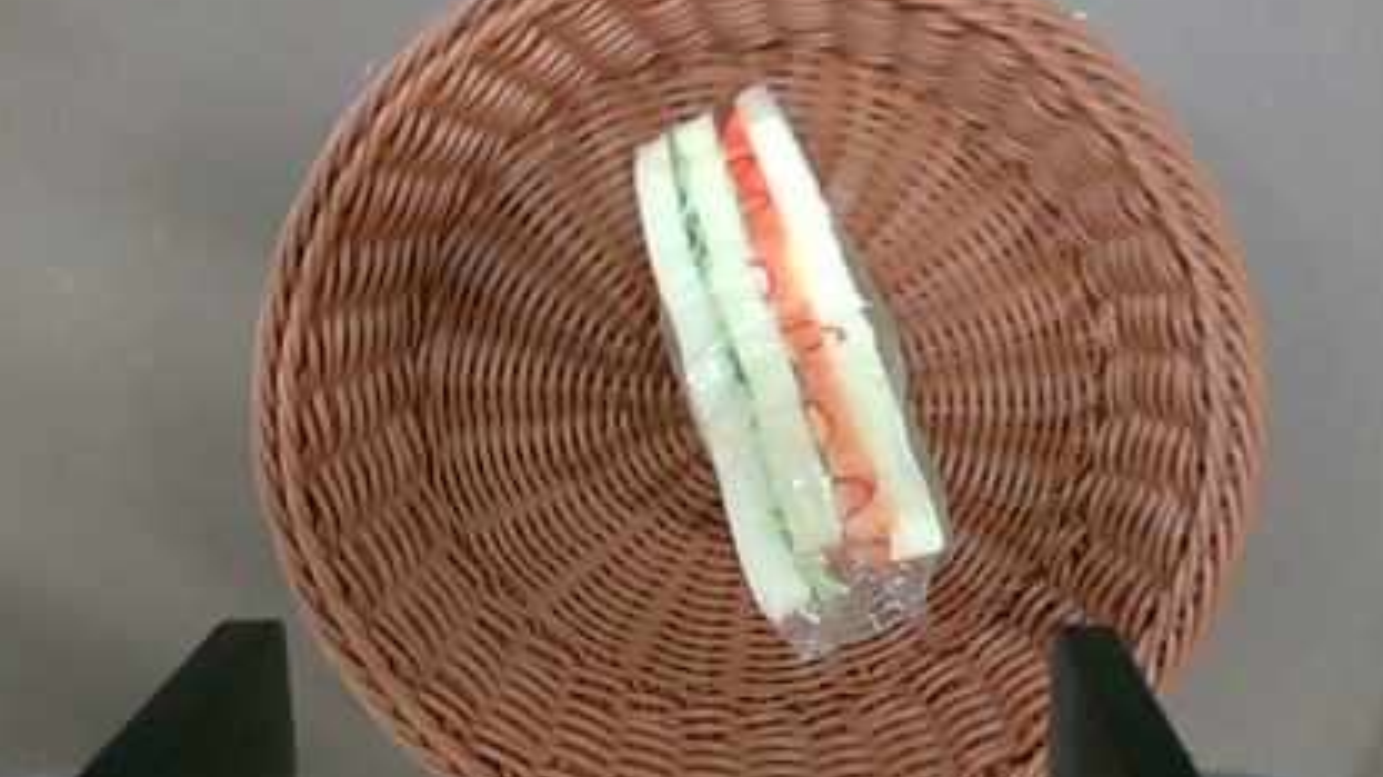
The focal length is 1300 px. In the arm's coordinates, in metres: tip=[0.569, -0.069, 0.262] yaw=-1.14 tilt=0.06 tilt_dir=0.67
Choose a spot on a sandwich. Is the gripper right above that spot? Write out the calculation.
Sandwich: at (784, 381)
Spot straight below the gripper: (734, 371)
Error right in the picture ≈ 0.013 m
Error up in the picture ≈ -0.002 m
Picture right, in the arm's axes = (cos(yaw), sin(yaw)) = (cos(-1.14), sin(-1.14)) = (0.418, -0.909)
Picture up, in the arm's axes = (-sin(yaw), cos(yaw)) = (0.909, 0.418)
Move = error right × picture right + error up × picture up = 0.013 × (0.418, -0.909) + (-0.002) × (0.909, 0.418) = (0.004, -0.013) m
Target = tip + move = (0.569, -0.069) + (0.004, -0.013) = (0.573, -0.082) m
Distance to move = √(0.004² + (-0.013)²) = 0.014 m
Lined up (within 0.02 m)? 0.014 < 0.02, so yes
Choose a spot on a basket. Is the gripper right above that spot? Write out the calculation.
Basket: at (468, 481)
Spot straight below the gripper: (734, 371)
Error right in the picture ≈ -0.091 m
Error up in the picture ≈ -0.055 m
Picture right, in the arm's axes = (cos(yaw), sin(yaw)) = (cos(-1.14), sin(-1.14)) = (0.418, -0.909)
Picture up, in the arm's axes = (-sin(yaw), cos(yaw)) = (0.909, 0.418)
Move = error right × picture right + error up × picture up = -0.091 × (0.418, -0.909) + (-0.055) × (0.909, 0.418) = (-0.088, 0.060) m
Target = tip + move = (0.569, -0.069) + (-0.088, 0.060) = (0.481, -0.009) m
Distance to move = √((-0.088)² + 0.060²) = 0.107 m
Lined up (within 0.02 m)? 0.107 ≥ 0.02, so no
